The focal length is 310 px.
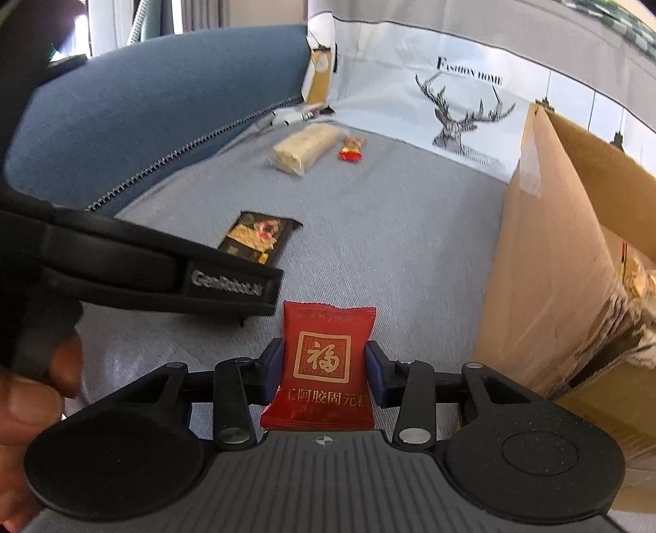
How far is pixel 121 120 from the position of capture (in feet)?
0.675

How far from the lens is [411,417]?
2.57 inches

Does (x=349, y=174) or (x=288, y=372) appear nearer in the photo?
(x=288, y=372)

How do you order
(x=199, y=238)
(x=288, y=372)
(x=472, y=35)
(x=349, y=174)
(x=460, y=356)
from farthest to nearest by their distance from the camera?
1. (x=472, y=35)
2. (x=349, y=174)
3. (x=199, y=238)
4. (x=460, y=356)
5. (x=288, y=372)

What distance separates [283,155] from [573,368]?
1.056ft

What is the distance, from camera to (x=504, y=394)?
0.238 feet

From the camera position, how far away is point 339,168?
34.3cm

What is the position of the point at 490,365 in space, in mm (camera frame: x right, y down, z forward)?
(90, 49, 146)

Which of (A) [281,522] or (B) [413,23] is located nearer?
(A) [281,522]

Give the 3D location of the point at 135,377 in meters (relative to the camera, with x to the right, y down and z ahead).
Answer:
(-0.118, 0.064, 0.156)

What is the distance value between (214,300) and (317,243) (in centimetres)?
16.8

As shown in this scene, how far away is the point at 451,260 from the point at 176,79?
0.326 m

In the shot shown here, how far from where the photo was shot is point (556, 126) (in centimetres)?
25.3

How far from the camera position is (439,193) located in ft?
1.067

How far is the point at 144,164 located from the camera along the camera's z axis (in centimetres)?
25.5

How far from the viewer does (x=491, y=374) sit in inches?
3.22

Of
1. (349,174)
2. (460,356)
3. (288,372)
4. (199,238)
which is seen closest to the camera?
(288,372)

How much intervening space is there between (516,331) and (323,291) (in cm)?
13.1

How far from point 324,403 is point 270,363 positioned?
0.032 metres

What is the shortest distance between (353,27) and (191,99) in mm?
404

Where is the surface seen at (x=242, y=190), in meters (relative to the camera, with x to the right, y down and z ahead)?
(-0.086, -0.087, 0.299)

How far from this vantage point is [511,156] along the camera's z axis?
421 millimetres
